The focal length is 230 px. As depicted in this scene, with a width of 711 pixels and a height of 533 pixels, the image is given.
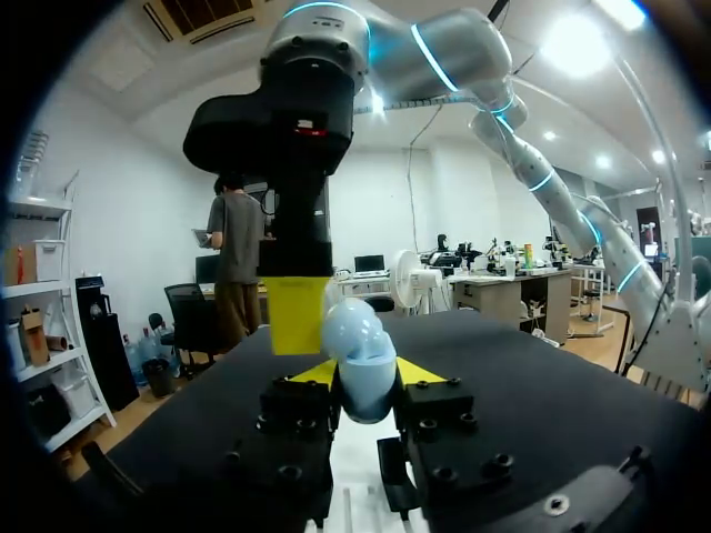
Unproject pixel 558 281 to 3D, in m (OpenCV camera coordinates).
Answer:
(1.634, 0.085, 1.492)

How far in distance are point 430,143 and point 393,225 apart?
1.282 m

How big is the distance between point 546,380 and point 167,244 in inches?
119.93

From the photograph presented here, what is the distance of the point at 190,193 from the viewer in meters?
2.329

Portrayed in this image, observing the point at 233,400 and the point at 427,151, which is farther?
the point at 427,151

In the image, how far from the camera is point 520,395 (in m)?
0.218

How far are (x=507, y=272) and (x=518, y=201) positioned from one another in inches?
69.70

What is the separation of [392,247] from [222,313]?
79.77 inches

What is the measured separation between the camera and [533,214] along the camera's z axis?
2.636 meters

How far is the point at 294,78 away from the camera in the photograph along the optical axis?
0.105m

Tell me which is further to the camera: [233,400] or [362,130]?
[362,130]

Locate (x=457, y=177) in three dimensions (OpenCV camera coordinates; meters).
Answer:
(1.146, -1.189, 2.617)

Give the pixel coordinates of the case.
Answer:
[363, 358]

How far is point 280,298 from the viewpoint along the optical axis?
0.377 ft

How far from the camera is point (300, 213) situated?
11.6 cm

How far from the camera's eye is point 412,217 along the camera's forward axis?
2785mm

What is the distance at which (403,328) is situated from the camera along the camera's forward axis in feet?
1.988

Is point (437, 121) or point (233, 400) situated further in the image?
point (437, 121)
